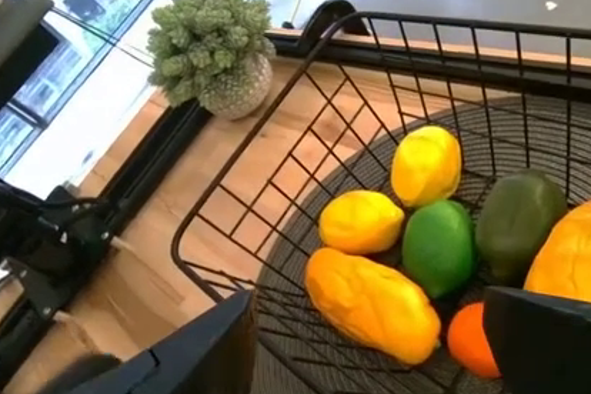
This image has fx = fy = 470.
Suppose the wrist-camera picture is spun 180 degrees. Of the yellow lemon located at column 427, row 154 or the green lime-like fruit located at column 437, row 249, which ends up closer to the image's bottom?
the yellow lemon
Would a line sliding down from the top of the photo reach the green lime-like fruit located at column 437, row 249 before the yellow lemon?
no
